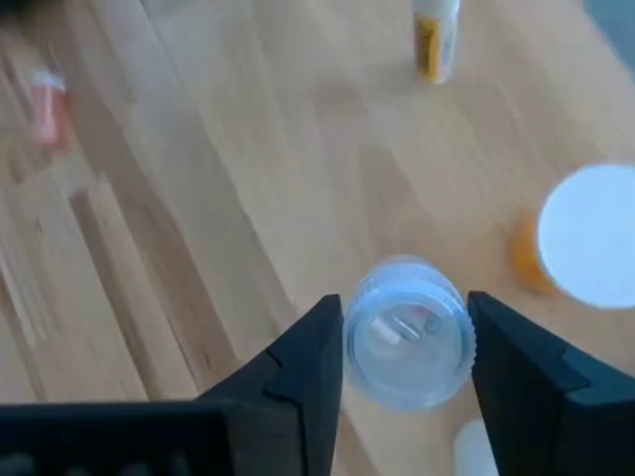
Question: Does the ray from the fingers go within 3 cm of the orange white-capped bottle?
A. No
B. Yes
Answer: A

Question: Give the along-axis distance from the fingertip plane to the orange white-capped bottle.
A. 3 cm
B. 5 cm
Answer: A

